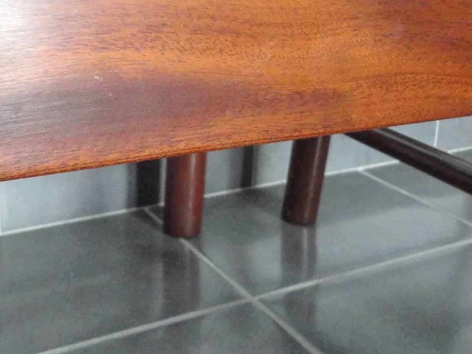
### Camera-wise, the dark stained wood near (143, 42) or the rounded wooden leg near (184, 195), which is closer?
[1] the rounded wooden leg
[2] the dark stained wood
2

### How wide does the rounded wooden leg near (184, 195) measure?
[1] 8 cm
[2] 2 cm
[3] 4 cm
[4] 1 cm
3

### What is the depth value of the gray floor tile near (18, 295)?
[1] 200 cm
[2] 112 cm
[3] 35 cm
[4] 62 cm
2

